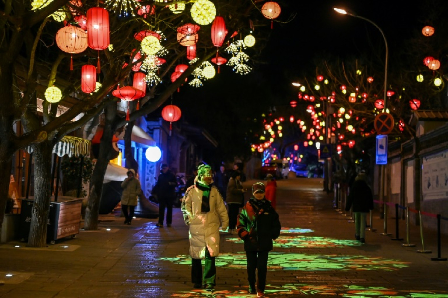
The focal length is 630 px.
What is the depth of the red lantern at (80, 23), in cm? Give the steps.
Edge pixels: (84, 15), (84, 30)
True size ≈ 29.9 cm
Size in pixels = 30 - 15 = 15 px
Depth = focal length * true size / size in pixels = 630 * 29.9 / 15 = 1255.8 cm
